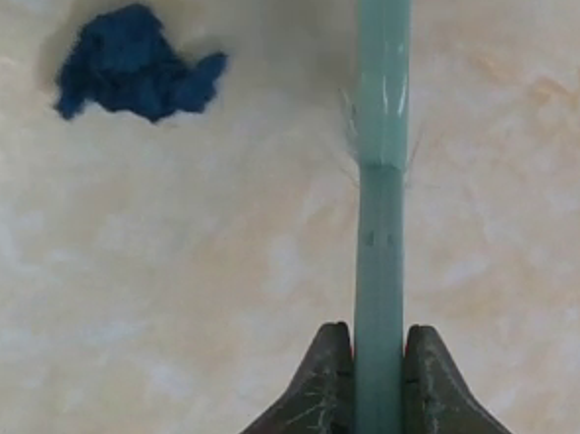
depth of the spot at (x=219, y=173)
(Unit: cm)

Approximately 28.6 cm.

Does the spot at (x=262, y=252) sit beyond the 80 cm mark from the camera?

Nope.

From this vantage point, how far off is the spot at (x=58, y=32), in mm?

Approximately 247 mm.

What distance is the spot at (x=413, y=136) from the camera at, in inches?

Approximately 12.4 in.

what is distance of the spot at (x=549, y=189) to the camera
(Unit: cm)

Approximately 35.8 cm.

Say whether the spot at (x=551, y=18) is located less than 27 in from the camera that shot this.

Yep.

